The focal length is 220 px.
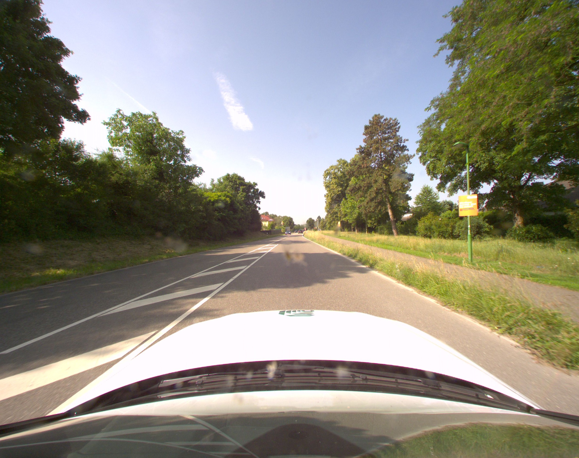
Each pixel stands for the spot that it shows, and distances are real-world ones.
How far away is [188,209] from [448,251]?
21195 mm

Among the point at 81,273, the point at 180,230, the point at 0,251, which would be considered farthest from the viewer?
the point at 180,230

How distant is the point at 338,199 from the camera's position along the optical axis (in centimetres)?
5391

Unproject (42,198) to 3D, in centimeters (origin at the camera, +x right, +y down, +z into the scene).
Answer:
(-1446, -165, 1249)

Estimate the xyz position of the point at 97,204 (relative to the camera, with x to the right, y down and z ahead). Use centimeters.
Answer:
(-1272, -145, 1402)

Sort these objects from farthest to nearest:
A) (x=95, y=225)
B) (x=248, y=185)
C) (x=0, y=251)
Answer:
1. (x=248, y=185)
2. (x=95, y=225)
3. (x=0, y=251)

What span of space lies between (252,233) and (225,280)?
140 ft

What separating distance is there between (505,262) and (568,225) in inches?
332

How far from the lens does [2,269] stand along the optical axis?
8.48 m

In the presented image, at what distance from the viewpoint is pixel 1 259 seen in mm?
8964

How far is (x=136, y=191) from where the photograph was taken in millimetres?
17360

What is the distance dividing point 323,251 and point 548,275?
10165 mm

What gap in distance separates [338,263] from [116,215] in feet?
57.3

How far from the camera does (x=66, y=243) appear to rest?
12055 millimetres

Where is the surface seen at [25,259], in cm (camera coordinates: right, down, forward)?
(-1188, 137, 959)

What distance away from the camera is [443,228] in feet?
68.0

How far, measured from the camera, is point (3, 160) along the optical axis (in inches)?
422

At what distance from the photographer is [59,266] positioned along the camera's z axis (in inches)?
396

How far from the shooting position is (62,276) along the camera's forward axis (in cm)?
779

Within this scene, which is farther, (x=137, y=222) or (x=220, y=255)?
(x=137, y=222)

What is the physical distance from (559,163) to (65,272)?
1351 inches

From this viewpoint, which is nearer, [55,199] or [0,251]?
[0,251]

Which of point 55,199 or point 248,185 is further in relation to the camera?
point 248,185
